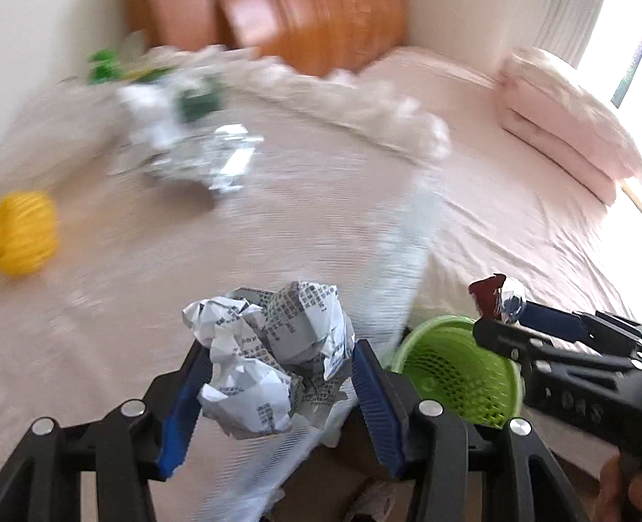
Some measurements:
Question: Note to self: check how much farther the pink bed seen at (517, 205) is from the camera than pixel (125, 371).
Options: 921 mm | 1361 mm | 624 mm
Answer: 624 mm

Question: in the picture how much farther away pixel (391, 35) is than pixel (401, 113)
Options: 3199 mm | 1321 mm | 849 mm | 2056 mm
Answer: 849 mm

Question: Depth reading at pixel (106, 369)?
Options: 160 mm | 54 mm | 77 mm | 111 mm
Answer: 160 mm

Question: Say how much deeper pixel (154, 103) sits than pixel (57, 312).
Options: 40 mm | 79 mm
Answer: 40 mm

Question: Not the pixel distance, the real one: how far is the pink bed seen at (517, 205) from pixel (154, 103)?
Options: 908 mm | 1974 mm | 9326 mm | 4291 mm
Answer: 908 mm

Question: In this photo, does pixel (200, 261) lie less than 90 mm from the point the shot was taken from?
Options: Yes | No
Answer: No

